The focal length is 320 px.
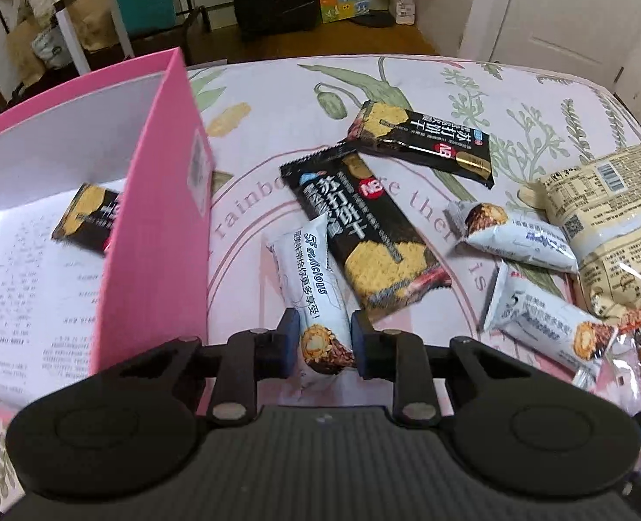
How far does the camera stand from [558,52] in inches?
35.21

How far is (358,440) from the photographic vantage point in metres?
0.055

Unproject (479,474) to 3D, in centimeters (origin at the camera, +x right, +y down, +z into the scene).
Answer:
(2.8, 3.8, 4.3)

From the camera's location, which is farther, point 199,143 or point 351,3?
point 351,3

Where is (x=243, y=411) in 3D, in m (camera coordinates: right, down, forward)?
(-0.017, 0.033, 0.063)

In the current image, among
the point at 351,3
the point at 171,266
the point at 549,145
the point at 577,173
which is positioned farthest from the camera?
the point at 351,3

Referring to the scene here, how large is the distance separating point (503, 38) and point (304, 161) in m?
1.252

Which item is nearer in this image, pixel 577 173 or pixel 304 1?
pixel 577 173

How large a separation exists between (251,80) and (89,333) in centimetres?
30.6

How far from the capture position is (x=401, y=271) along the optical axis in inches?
7.80

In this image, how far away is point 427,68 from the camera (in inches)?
13.26

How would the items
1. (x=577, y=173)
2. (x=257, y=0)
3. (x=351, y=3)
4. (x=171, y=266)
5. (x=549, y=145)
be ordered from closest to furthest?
(x=171, y=266)
(x=577, y=173)
(x=549, y=145)
(x=257, y=0)
(x=351, y=3)

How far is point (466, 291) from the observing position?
203mm

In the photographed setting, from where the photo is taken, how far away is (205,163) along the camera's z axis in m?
0.224

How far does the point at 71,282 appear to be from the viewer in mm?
204

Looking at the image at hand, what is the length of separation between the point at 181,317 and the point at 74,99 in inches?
7.06

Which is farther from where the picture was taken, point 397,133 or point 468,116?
point 468,116

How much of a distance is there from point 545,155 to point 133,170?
0.354 meters

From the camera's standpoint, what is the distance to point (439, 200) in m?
0.238

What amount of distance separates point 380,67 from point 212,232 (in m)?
0.278

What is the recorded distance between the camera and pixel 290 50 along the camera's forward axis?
3.687 ft

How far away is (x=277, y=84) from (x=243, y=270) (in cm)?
22.4

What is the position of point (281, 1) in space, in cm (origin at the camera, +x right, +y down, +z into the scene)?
(-16.9, -109.5, 104.7)
